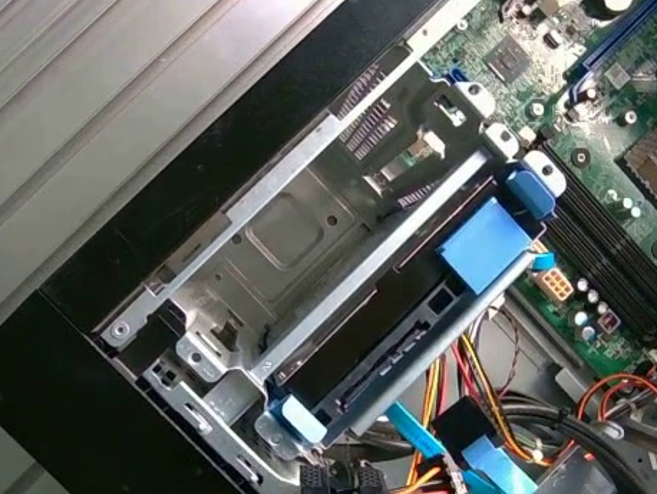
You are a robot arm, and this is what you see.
Q: Please report how much more distance separates the camera from the disk @ x=410, y=316 than from the spot at x=508, y=483. Give it in cm. Number only.
A: 3.3
Q: Which one's further back, the metal drive cage @ x=317, y=229 or the spot at x=403, y=127?
A: metal drive cage @ x=317, y=229
Q: Guess how far the spot at x=419, y=75 is from the lens. Give it in cm. Number only.
A: 19.2
Q: Looking at this photo, is the spot at x=65, y=285 or the spot at x=352, y=333 farther from where the picture was taken?
A: spot at x=352, y=333
